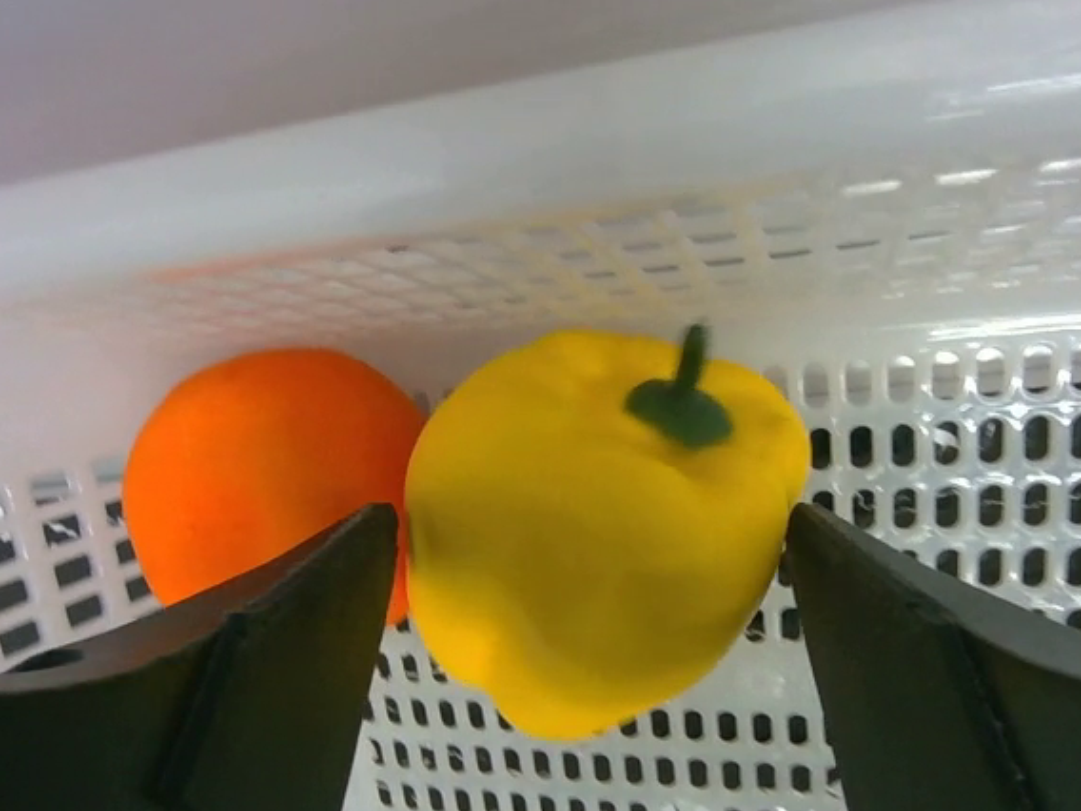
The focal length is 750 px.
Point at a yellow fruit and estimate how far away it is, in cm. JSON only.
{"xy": [594, 518], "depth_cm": 12.8}
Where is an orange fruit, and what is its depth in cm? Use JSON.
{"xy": [259, 469], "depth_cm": 15.4}
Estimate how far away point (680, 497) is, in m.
0.13
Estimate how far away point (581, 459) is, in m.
0.13
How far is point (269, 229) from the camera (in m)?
0.09
